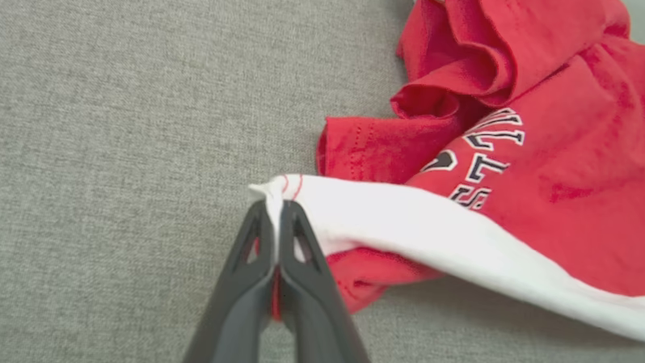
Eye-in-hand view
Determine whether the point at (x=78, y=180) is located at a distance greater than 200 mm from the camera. no
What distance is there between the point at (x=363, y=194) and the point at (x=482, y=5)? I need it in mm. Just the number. 105
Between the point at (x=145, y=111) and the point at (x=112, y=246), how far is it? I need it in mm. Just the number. 54
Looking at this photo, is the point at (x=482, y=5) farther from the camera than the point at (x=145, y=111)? yes
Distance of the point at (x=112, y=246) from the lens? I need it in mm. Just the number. 120
